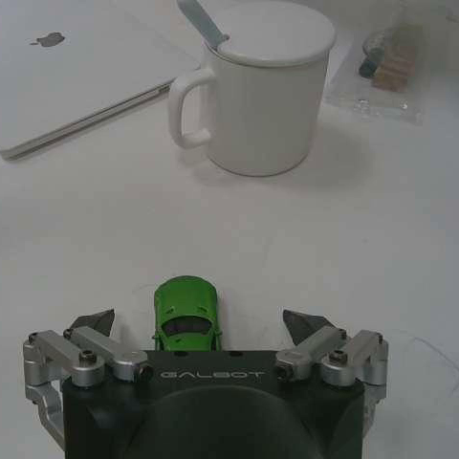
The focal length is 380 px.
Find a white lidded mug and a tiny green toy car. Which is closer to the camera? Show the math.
White lidded mug: at (263, 92), depth: about 24.1 cm
Tiny green toy car: at (185, 312), depth: about 21.1 cm
Compare the depths: 21.1 < 24.1
Closer: tiny green toy car
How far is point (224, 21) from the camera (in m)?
0.25
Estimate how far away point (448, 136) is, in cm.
31.5
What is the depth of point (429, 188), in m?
0.28
